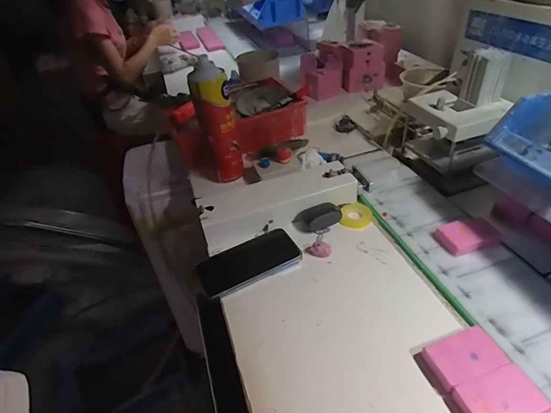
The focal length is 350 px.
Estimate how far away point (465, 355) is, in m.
0.355
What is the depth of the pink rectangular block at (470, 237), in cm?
48.4
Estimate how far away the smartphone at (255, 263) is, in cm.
50.9
